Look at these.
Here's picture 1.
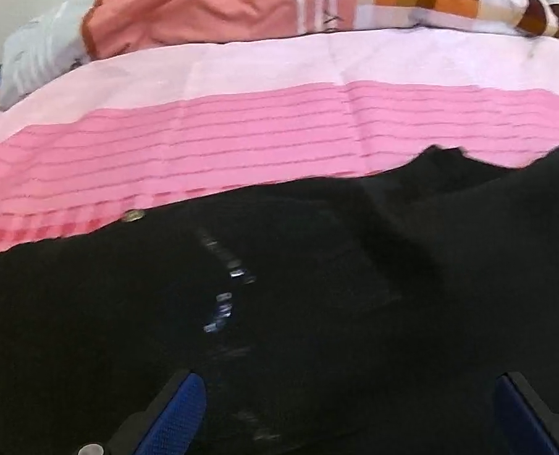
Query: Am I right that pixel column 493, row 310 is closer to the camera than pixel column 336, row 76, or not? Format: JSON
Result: {"estimate": true}
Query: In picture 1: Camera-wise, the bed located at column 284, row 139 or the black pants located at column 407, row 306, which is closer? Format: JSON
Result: {"estimate": "black pants"}
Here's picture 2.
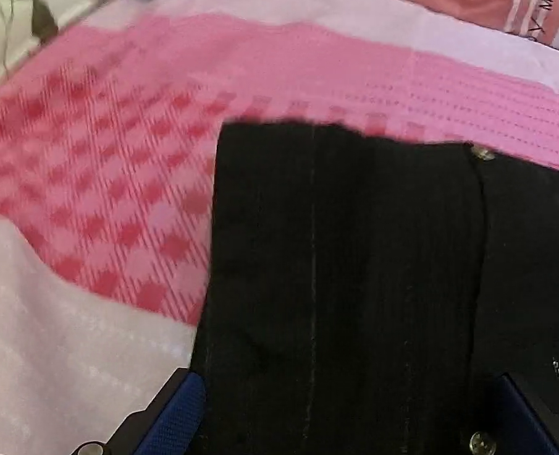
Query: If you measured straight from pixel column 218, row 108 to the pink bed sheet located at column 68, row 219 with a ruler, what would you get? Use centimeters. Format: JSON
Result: {"estimate_cm": 11.7}
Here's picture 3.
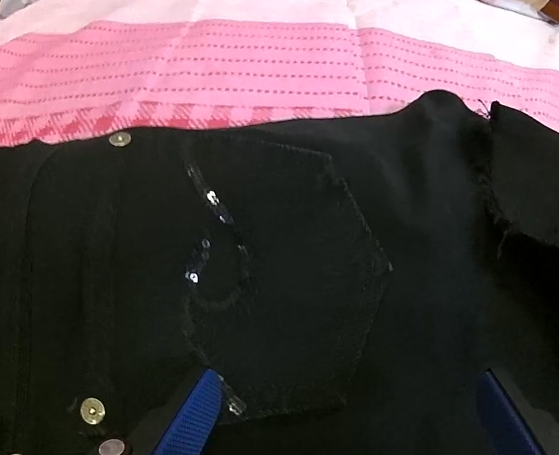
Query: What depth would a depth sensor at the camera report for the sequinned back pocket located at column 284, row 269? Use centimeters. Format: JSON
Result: {"estimate_cm": 15.2}
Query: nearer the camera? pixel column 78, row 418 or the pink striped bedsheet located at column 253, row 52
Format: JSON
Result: {"estimate": "pixel column 78, row 418"}
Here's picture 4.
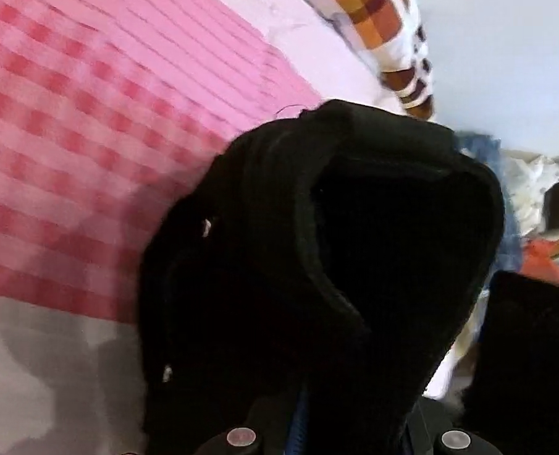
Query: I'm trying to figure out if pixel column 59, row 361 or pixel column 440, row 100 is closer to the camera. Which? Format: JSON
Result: {"estimate": "pixel column 59, row 361"}
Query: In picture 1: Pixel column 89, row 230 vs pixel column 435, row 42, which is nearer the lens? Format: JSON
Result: {"estimate": "pixel column 89, row 230"}
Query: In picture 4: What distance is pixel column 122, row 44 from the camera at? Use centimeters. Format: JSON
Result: {"estimate_cm": 21.1}
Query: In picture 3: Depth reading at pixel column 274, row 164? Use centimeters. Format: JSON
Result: {"estimate_cm": 16.6}
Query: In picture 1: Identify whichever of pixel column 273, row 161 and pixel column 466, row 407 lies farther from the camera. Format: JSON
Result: {"estimate": "pixel column 273, row 161"}
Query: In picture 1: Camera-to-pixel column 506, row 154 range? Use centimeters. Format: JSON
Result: {"estimate_cm": 27.1}
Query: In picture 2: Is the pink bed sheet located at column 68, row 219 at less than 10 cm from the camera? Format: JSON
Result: {"estimate": false}
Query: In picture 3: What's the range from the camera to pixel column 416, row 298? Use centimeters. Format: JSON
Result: {"estimate_cm": 15.2}
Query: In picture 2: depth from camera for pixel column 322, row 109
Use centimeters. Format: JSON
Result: {"estimate_cm": 23.9}
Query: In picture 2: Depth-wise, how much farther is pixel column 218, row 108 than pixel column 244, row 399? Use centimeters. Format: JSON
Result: {"estimate_cm": 13.9}
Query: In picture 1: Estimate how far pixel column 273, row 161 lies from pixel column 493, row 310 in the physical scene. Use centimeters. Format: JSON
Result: {"estimate_cm": 18.3}
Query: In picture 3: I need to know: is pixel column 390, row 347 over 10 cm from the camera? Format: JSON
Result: {"estimate": true}
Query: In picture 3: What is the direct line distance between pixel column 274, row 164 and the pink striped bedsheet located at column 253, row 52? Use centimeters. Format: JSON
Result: {"estimate_cm": 16.1}
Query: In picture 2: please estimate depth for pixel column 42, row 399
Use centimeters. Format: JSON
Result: {"estimate_cm": 11.1}
